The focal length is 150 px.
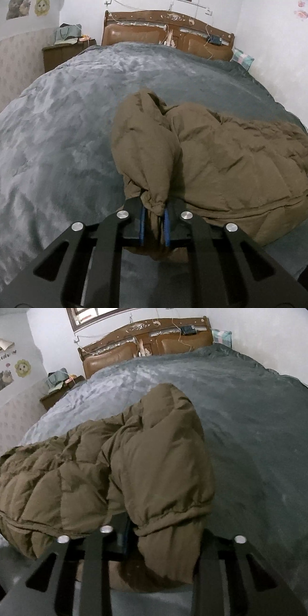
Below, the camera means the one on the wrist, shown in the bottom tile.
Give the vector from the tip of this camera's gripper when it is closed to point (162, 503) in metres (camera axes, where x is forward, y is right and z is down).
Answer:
(-0.044, 0.006, -0.013)

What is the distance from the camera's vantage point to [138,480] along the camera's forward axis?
0.338 ft

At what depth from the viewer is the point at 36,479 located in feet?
0.527

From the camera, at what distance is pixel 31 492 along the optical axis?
0.485 feet

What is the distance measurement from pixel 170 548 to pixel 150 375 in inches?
38.66

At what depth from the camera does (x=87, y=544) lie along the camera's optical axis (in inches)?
2.41

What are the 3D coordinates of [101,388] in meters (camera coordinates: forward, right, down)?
(0.898, -0.370, -0.521)

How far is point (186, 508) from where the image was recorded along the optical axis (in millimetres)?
82

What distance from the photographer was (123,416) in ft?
0.732

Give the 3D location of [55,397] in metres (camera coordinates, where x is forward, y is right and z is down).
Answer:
(1.523, -1.347, -0.893)

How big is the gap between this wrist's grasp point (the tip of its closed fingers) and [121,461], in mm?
49

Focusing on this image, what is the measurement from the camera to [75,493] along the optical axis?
0.136 m

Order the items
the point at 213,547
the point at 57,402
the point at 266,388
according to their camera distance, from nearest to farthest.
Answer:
the point at 213,547 < the point at 266,388 < the point at 57,402

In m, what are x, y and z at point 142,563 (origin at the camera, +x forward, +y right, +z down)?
(0.080, -0.008, 0.067)

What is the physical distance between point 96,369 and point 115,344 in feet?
1.439

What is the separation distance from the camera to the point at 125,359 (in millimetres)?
1451

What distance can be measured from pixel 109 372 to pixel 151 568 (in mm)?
1586

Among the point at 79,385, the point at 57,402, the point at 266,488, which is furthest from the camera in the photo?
the point at 79,385

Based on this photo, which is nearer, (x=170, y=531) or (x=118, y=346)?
(x=170, y=531)

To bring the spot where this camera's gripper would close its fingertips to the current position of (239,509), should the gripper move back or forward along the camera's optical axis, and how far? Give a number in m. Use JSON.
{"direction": "forward", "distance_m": 0.047}

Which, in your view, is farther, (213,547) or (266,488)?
(266,488)

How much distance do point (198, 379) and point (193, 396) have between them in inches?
8.77

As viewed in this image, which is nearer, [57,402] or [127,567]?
[127,567]

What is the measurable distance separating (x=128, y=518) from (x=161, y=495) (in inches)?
1.16

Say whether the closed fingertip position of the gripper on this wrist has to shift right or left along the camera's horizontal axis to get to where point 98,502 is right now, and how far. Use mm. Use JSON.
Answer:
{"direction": "left", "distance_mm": 54}

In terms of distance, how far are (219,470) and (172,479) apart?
17.4 cm

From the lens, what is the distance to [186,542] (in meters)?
0.074
